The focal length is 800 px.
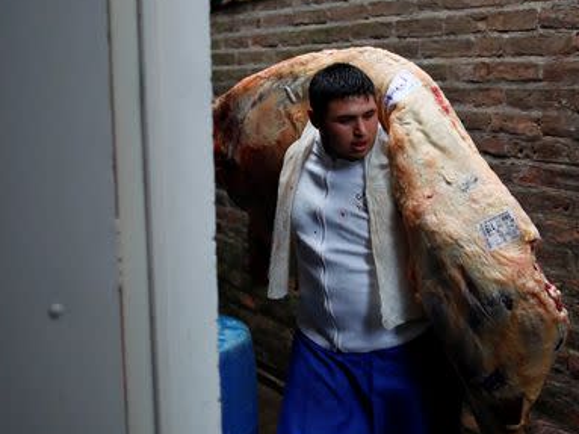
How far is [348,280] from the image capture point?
2.85 m

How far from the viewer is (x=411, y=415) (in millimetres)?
2848

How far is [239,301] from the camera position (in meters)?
5.53

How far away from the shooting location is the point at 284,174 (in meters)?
2.90

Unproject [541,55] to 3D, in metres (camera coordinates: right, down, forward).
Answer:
(1.00, -0.64, 3.04)

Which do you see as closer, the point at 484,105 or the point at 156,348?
the point at 156,348

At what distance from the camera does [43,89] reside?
0.80 meters

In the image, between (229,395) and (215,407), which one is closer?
(215,407)

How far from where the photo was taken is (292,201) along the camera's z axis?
9.50ft

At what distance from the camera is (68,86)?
806mm

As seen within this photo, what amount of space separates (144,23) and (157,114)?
9 centimetres

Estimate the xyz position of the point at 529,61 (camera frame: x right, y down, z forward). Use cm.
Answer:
(96, -62, 309)

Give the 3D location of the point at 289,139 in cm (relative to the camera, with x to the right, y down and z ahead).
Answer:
(0, -28, 295)

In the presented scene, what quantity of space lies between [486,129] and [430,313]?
47.8 inches

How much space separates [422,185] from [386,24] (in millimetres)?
1695

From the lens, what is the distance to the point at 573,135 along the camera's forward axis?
117 inches

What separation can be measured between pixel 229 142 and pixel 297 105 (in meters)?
0.35

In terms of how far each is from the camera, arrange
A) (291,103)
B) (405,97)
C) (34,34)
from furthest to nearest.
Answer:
(291,103)
(405,97)
(34,34)

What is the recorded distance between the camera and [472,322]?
2308 mm

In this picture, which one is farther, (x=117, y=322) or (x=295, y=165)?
(x=295, y=165)

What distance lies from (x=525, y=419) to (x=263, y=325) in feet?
9.55

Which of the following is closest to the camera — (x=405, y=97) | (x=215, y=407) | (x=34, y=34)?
(x=34, y=34)

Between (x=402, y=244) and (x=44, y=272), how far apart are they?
6.48ft
